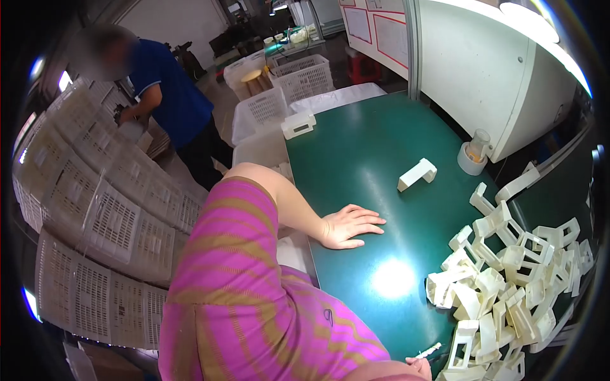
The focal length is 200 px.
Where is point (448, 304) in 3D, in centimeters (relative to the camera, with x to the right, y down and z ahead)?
(27.6, 21.5, 26.3)

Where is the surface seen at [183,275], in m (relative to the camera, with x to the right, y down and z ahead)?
(-0.091, 0.059, 0.113)

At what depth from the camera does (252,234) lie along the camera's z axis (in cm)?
16.9

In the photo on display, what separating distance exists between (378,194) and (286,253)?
307 millimetres

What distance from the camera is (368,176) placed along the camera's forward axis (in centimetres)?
52.3

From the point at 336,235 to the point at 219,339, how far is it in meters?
0.365

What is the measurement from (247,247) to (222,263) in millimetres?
27

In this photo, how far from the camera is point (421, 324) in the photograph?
0.962 ft

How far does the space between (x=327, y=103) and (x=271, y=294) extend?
1.064 metres

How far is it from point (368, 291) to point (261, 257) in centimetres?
32.0

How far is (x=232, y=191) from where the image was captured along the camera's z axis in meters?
0.209

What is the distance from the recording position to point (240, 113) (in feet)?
4.021

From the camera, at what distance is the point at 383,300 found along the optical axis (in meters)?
0.354

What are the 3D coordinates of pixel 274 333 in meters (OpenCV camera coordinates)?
(-0.023, 0.099, 0.113)

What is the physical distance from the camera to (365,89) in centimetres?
99.7

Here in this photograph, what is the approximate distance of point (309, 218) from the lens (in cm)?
39.4

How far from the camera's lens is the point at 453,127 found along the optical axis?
1.675 ft
